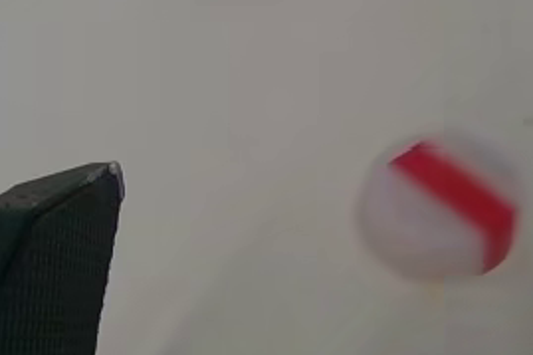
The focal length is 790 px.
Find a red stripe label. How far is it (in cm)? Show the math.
Pixel: (438, 175)
Edges: (419, 146), (509, 249)
Size in pixels = sqrt((509 - 419)**2 + (249 - 146)**2) = 137 px
True size ~ 3.4 cm
Distance from the camera = focal length * true size / size in pixels = 790 * 3.4 / 137 = 19.6 cm
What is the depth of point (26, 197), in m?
0.082
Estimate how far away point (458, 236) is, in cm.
17.9
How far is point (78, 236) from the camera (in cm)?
8.6
